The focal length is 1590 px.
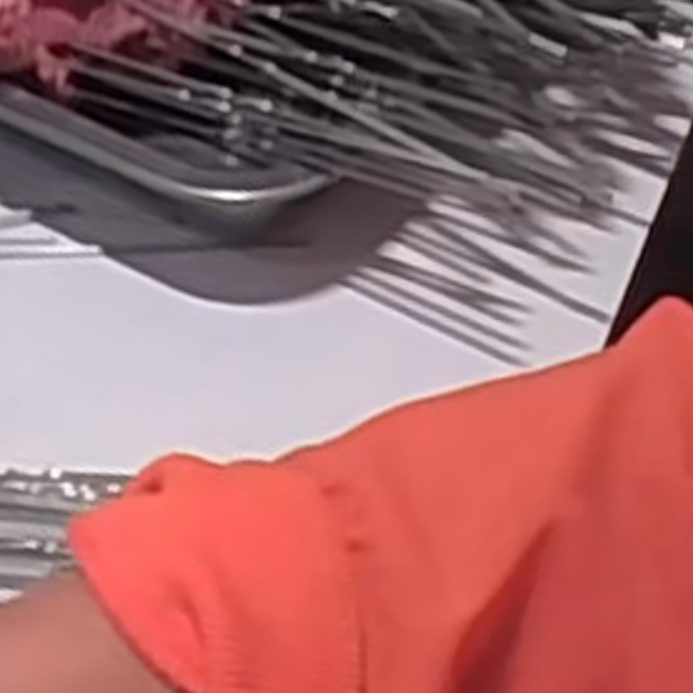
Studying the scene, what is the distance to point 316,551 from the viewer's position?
0.34m

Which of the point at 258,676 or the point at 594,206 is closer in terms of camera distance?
the point at 258,676

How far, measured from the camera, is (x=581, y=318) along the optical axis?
1.630 feet

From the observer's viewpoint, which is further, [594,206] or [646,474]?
[594,206]

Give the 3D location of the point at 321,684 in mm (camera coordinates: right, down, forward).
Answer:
(-5, 68, 325)

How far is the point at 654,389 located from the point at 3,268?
0.784ft

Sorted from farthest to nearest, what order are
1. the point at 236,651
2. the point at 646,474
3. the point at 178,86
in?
the point at 178,86
the point at 646,474
the point at 236,651

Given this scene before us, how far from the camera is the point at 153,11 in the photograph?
546 millimetres

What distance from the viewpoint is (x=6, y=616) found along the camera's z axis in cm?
31.9

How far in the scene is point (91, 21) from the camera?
544 mm

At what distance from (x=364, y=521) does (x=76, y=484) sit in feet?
0.41

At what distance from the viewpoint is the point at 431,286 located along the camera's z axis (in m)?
0.51

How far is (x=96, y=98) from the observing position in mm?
513

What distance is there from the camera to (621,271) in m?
0.52

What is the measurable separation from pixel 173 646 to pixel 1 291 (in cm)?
22.6

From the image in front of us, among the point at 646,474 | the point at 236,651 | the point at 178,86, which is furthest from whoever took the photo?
the point at 178,86

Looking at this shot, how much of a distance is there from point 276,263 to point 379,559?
0.647ft

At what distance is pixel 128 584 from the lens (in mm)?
323

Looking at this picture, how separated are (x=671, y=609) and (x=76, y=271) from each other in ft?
0.79

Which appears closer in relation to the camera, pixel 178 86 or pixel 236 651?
pixel 236 651

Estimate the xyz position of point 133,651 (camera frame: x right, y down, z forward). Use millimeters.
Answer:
(-41, 59, 315)

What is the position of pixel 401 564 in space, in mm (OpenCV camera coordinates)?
(12, 45, 334)

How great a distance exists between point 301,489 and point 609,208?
0.23 metres
